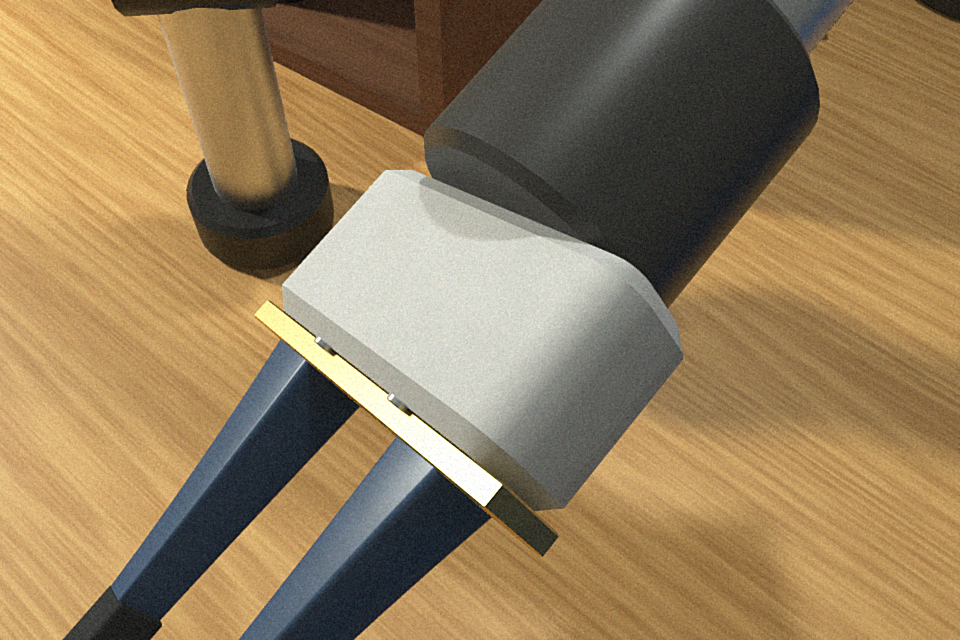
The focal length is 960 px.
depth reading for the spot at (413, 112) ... 59.4 cm
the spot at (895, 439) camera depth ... 48.5 cm
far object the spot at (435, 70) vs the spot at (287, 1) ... The spot at (287, 1)
